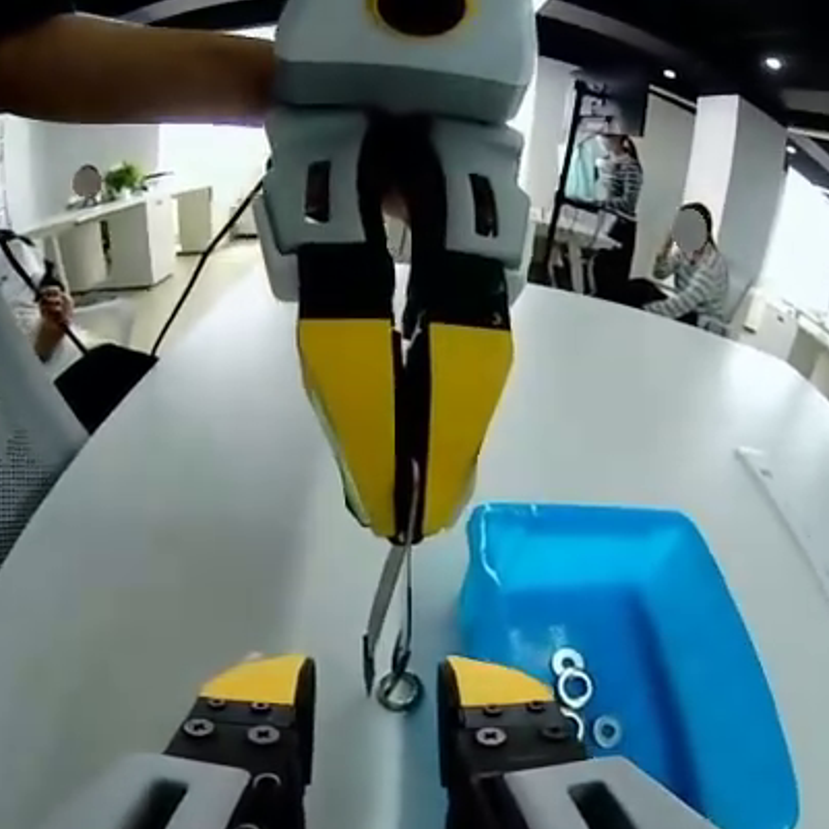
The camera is 0.175 m above the table.
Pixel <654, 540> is 0.038 m above the table.
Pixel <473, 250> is 0.155 m above the table.
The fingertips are 0.048 m off the table.
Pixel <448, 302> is 0.144 m above the table.
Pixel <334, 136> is 0.183 m above the table.
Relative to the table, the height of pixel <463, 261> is 0.152 m.
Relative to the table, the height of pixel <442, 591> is 0.000 m.
